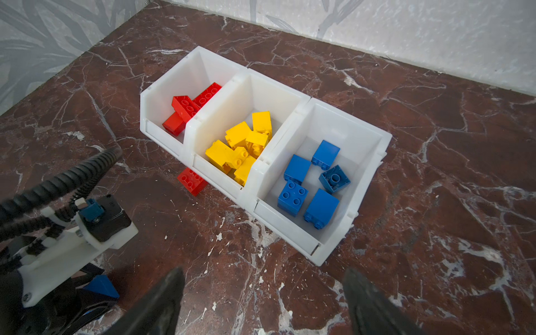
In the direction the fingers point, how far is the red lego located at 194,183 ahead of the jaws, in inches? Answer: approx. 7.9 inches
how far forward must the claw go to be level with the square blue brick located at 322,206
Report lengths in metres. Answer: approx. 0.148 metres
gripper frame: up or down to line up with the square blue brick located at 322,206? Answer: down
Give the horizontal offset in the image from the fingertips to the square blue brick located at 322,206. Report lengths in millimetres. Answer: right: 87 millimetres
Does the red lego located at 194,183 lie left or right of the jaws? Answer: left
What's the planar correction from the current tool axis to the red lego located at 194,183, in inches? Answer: left: 4.1 inches, down: 2.7 inches
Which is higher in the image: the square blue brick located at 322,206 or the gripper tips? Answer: the square blue brick located at 322,206
